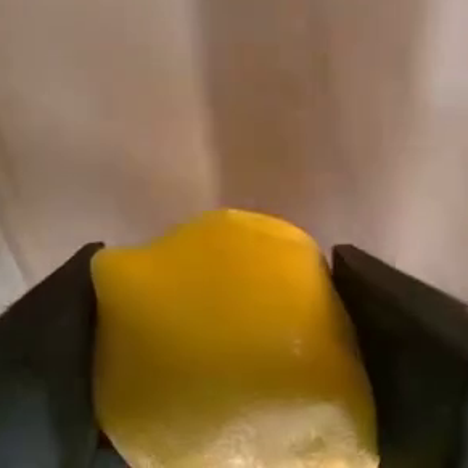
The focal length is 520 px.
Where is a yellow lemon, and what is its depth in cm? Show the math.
Location: (232, 386)
Edges: (96, 341), (353, 338)
Apparent span = sqrt((353 - 96)^2 + (341 - 338)^2) = 257 px
Actual span: about 4.3 cm
Distance = focal length * actual span / apparent span = 520 * 4.3 / 257 = 8.7 cm
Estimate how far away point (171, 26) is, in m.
0.10
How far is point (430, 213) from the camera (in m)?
0.14
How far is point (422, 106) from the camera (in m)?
0.12
